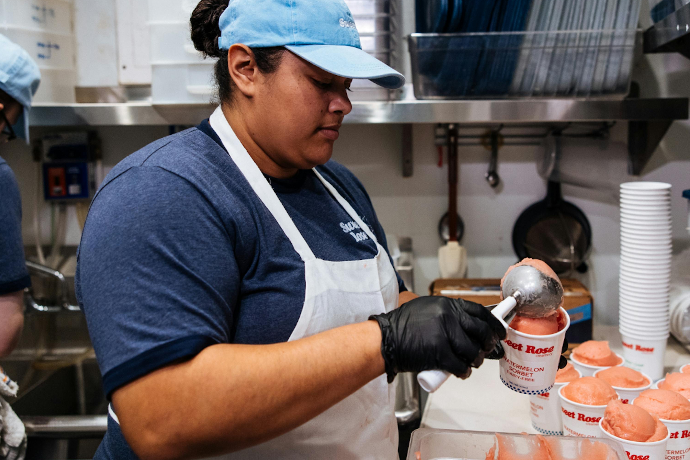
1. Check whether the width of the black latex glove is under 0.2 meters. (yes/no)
yes
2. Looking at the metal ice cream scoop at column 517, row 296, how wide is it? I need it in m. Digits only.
0.05
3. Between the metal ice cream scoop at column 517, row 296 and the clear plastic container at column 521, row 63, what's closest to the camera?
metal ice cream scoop
